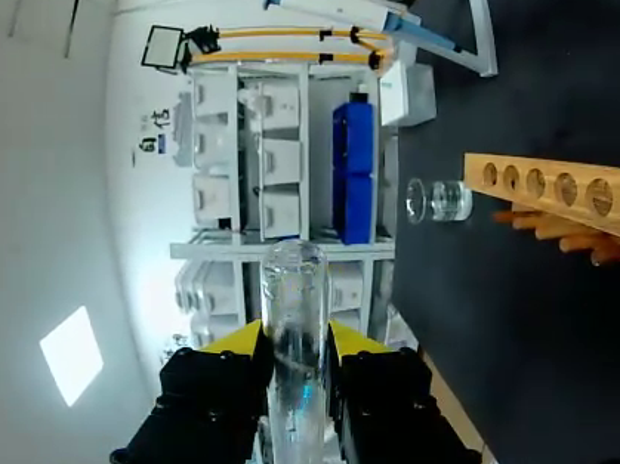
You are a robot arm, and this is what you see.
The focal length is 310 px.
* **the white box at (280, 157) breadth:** 0.2 m
